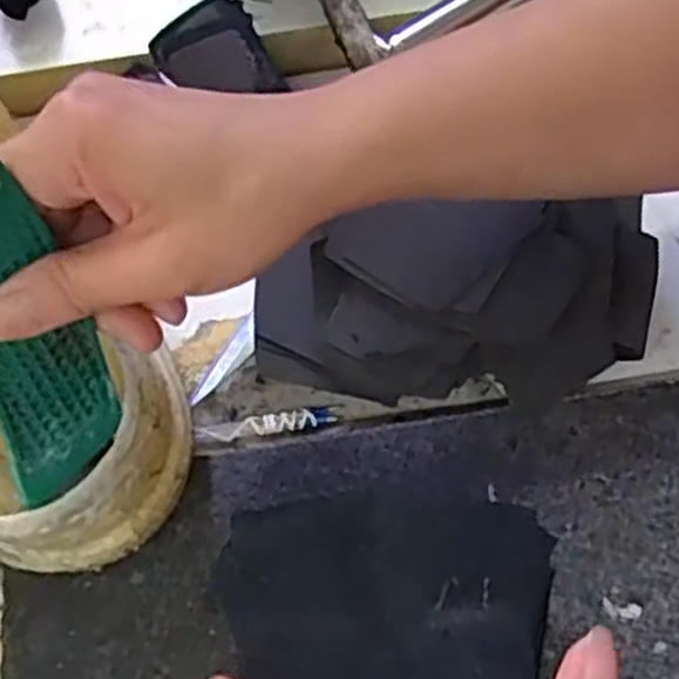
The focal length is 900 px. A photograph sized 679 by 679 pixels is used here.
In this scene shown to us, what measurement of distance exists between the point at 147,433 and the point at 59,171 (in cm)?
11.6

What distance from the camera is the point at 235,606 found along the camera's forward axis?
28.8 centimetres

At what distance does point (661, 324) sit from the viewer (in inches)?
16.07

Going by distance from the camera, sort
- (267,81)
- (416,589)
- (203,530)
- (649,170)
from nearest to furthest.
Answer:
(416,589)
(649,170)
(203,530)
(267,81)

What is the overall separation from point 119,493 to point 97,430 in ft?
0.092

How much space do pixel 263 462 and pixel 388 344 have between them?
0.239 feet

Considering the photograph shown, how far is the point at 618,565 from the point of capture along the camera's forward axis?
353 millimetres

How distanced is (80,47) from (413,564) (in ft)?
1.101

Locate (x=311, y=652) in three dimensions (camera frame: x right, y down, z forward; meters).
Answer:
(-0.008, 0.095, 0.280)

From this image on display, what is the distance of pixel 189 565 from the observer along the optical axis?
36.8cm

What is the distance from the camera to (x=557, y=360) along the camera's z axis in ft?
1.252

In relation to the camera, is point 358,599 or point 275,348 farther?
point 275,348

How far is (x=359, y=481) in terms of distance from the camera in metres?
0.377

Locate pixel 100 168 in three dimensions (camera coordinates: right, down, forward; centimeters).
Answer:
(-7.1, -5.1, 26.5)

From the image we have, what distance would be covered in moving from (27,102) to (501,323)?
281 mm

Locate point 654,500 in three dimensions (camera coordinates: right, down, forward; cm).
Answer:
(12.6, 6.4, 36.2)

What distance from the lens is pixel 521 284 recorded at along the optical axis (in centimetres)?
37.6

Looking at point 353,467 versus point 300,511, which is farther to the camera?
point 353,467

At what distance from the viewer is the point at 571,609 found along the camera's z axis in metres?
0.347

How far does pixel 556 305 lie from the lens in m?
0.380

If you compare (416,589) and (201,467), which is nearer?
(416,589)

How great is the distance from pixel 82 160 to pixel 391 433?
179mm

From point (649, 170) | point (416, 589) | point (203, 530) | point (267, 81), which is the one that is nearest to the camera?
point (416, 589)
